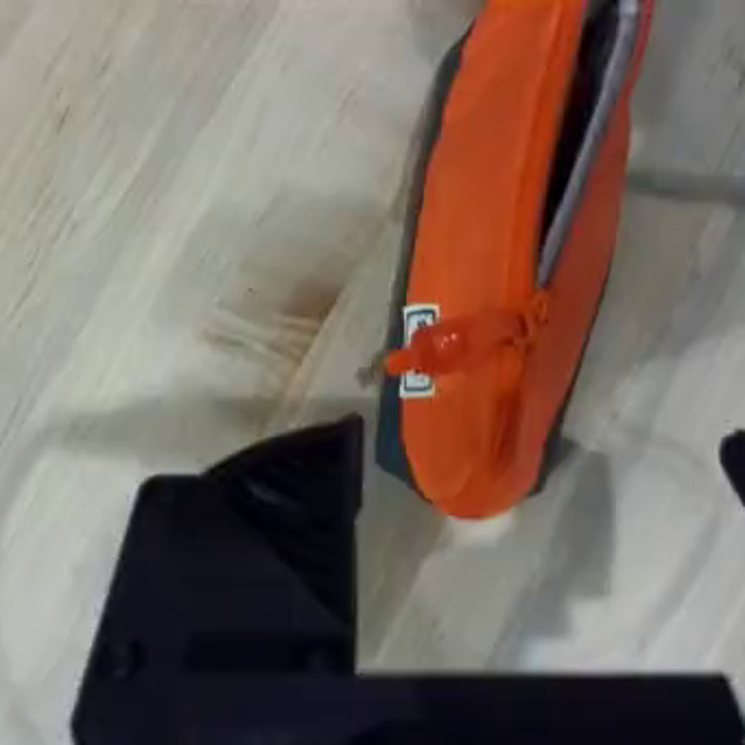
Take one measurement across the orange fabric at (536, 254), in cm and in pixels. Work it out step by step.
Actual size: about 7.6 cm
Opposite edges: (419, 232), (605, 268)
Apparent size = sqrt((605 - 419)^2 + (268 - 232)^2) = 189 px
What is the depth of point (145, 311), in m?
0.353
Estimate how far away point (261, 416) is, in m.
0.354
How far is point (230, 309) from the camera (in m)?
0.357
